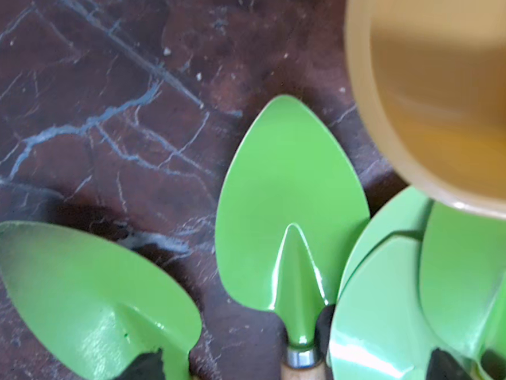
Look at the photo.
Input: If a hand at the photo's centre reaches for the green shovel blade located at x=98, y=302, does it go right or left? Answer in JSON.
Output: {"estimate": "left"}
Input: If the image were mistakenly rotated 180 degrees, which side of centre would the green shovel blade land on, left or right? Answer in JSON.
Output: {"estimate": "right"}
